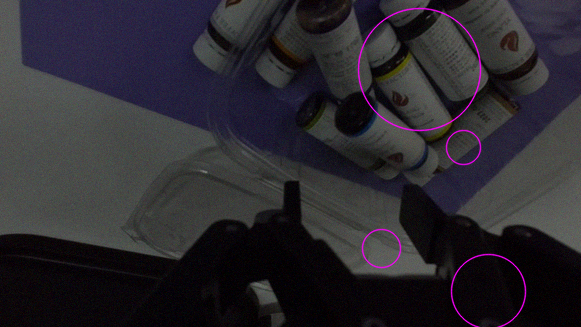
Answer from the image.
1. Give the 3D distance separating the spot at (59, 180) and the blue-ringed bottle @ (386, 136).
0.244m.
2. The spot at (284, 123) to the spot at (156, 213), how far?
0.138m.
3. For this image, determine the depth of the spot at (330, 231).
0.284m.
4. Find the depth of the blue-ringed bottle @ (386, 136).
0.177m.
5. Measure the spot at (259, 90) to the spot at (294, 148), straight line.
0.050m.
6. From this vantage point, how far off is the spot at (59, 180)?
0.257m.
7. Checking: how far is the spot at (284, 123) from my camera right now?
0.225m.
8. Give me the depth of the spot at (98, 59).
0.199m.
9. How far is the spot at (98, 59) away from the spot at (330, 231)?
0.209m.
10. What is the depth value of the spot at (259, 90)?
0.210m.
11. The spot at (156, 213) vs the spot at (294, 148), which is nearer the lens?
The spot at (294, 148).
